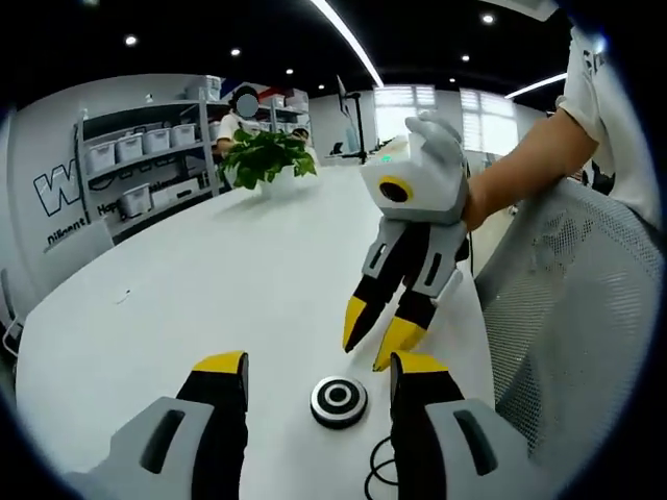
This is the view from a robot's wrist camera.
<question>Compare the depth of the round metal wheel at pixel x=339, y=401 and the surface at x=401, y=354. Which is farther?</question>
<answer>The round metal wheel at pixel x=339, y=401.</answer>
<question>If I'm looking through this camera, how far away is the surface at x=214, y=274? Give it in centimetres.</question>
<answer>35.6 centimetres.</answer>
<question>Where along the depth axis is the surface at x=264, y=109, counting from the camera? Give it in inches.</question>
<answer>117.5 inches.</answer>
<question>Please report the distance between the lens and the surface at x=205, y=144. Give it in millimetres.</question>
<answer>2005 millimetres.</answer>
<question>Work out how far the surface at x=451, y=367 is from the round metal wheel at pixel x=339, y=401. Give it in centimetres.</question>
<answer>11.0 centimetres.</answer>
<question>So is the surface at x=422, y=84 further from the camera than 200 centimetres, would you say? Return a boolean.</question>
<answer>True</answer>
